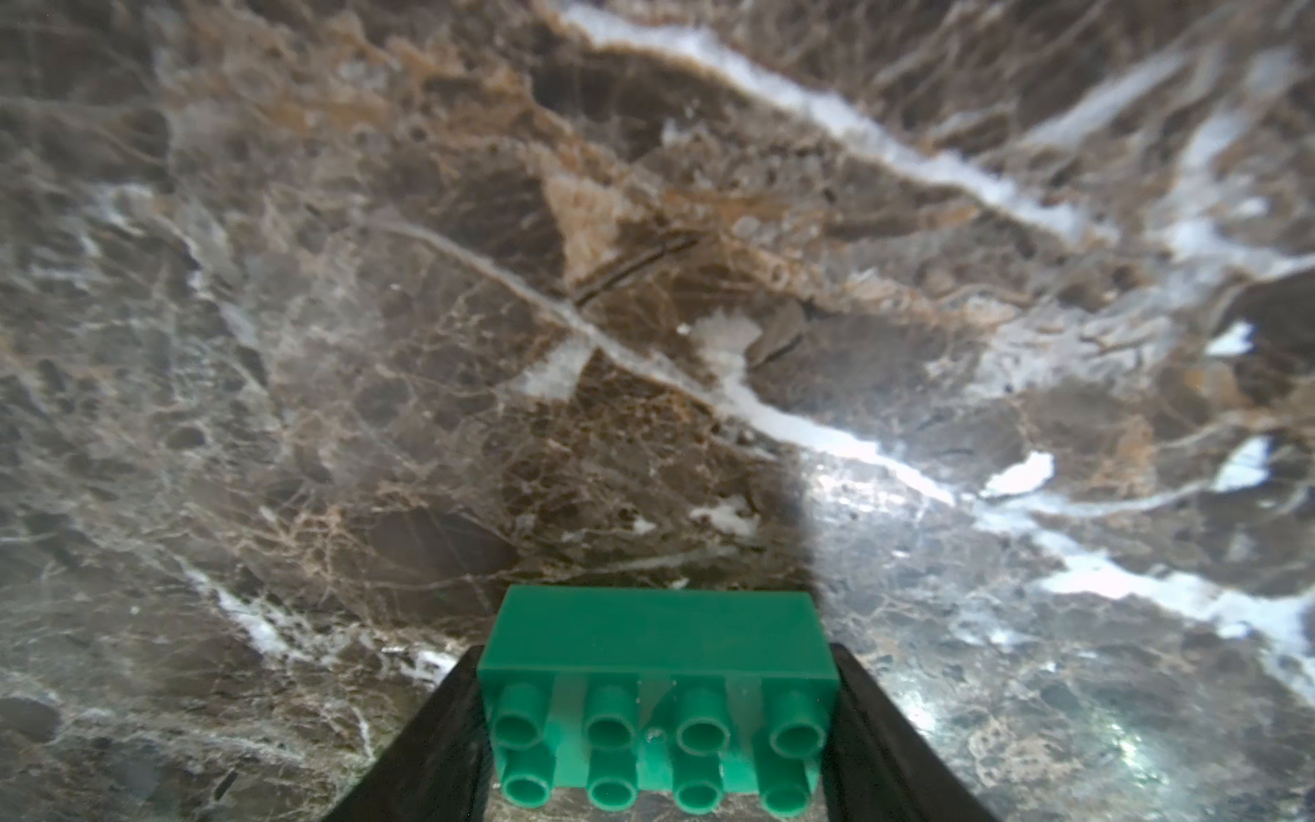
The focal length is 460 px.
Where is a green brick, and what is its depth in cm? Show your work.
Location: (673, 692)
Edges: (484, 697), (833, 705)
Span in the image = sqrt((833 - 484)**2 + (705 - 697)**2) = 349 px
Real span ~ 6.1 cm
Depth = focal length * real span / span in the image = 460 * 6.1 / 349 = 8.0 cm
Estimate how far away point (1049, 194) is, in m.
0.067
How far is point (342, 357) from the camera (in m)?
0.079
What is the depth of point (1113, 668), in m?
0.102
